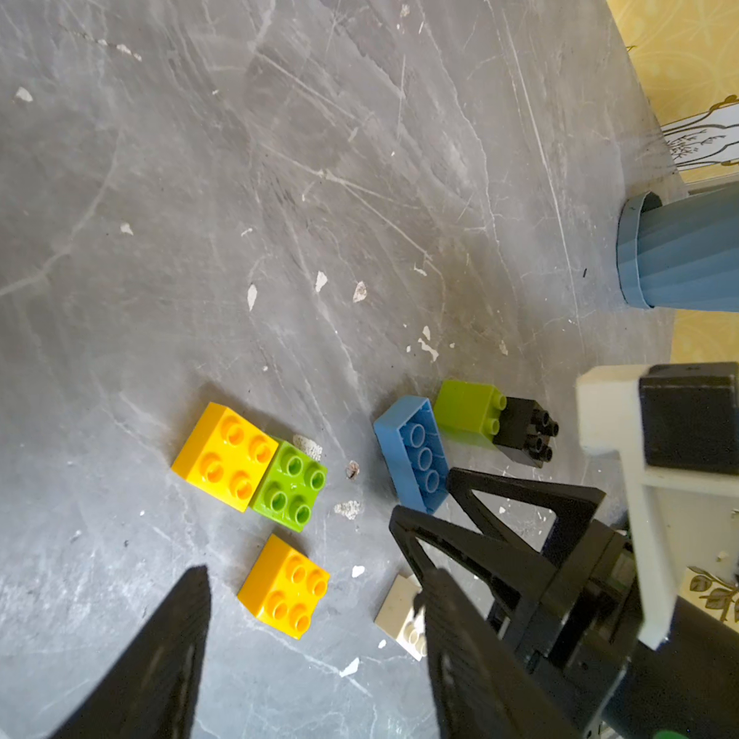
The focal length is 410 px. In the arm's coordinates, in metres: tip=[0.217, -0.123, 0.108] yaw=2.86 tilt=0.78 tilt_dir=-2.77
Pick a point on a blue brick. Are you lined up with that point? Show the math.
Blue brick: at (407, 429)
Where the gripper would land if lowered straight down: (161, 479)
Offset right in the picture ≈ 0.133 m
Offset up in the picture ≈ 0.007 m
Picture right, in the arm's axes = (cos(yaw), sin(yaw)) = (cos(2.86), sin(2.86)) = (-0.961, 0.278)
Picture up, in the arm's axes = (-sin(yaw), cos(yaw)) = (-0.278, -0.961)
Move = offset right × picture right + offset up × picture up = 0.133 × (-0.961, 0.278) + 0.007 × (-0.278, -0.961) = (-0.130, 0.030) m
New position = tip + move = (0.217, -0.123) + (-0.130, 0.030) = (0.087, -0.093) m
Length of the move = √((-0.130)² + 0.030²) = 0.133 m
Lined up (within 0.02 m)? 0.133 ≥ 0.02, so no
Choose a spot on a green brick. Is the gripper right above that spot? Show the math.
Green brick: at (292, 483)
Where the gripper would land if lowered straight down: (161, 479)
Offset right in the picture ≈ 0.055 m
Offset up in the picture ≈ -0.008 m
Picture right, in the arm's axes = (cos(yaw), sin(yaw)) = (cos(2.86), sin(2.86)) = (-0.961, 0.278)
Picture up, in the arm's axes = (-sin(yaw), cos(yaw)) = (-0.278, -0.961)
Move = offset right × picture right + offset up × picture up = 0.055 × (-0.961, 0.278) + (-0.008) × (-0.278, -0.961) = (-0.051, 0.023) m
New position = tip + move = (0.217, -0.123) + (-0.051, 0.023) = (0.166, -0.100) m
Length of the move = √((-0.051)² + 0.023²) = 0.056 m
Lined up (within 0.02 m)? 0.056 ≥ 0.02, so no
